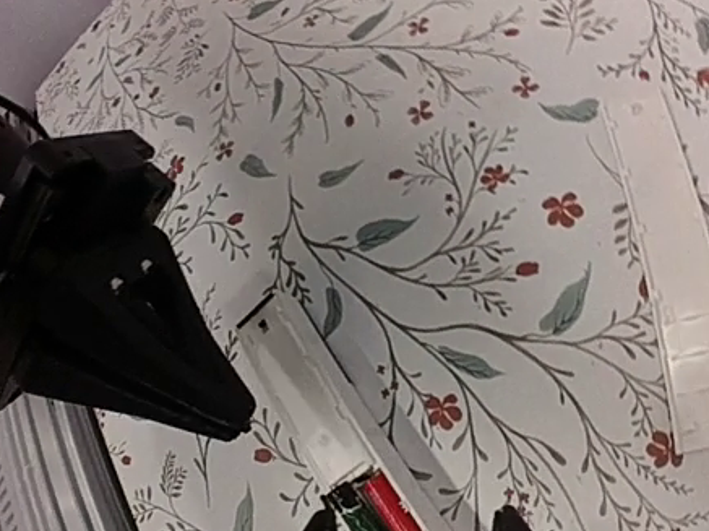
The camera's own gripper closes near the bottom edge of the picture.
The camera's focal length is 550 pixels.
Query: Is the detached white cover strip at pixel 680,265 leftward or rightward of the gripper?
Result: From what I can see, right.
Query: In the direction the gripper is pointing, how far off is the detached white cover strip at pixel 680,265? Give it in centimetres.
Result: 10.9 cm along the approach axis.
